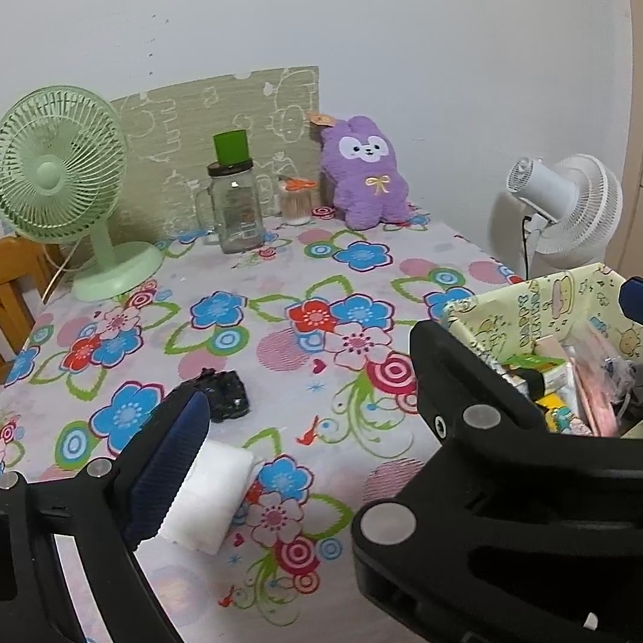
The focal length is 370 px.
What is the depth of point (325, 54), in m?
0.573
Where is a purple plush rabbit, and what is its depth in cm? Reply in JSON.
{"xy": [366, 171], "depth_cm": 59.1}
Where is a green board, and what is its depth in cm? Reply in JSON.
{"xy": [221, 114], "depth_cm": 57.1}
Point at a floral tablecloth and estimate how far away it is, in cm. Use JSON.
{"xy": [280, 293], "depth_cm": 45.8}
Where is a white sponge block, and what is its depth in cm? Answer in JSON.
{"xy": [209, 498], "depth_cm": 20.6}
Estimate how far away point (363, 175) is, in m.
0.590
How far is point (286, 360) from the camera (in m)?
0.354
